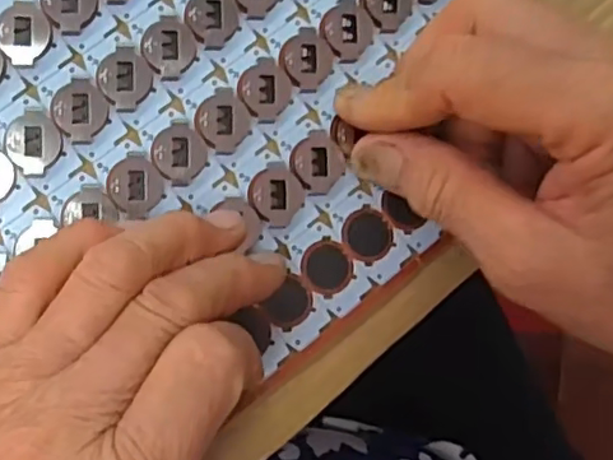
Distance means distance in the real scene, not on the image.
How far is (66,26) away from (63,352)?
10.4 cm

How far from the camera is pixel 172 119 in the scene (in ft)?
0.756

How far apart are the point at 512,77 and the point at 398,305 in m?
0.089

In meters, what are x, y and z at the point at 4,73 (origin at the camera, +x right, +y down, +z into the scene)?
(-0.095, -0.049, 0.210)

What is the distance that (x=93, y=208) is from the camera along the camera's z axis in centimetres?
21.9

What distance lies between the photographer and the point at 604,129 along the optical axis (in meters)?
0.195

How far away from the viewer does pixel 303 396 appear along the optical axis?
246 mm

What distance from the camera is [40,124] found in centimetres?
21.3

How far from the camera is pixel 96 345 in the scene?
0.587 feet

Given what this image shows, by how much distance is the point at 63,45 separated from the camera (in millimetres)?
217

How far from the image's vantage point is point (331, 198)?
9.75 inches

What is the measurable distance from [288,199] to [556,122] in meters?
0.082

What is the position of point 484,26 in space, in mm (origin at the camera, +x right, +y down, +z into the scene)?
(50, -60, 224)

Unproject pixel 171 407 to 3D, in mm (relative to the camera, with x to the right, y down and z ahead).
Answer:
(-34, 43, 170)

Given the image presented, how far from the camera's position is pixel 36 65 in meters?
0.213
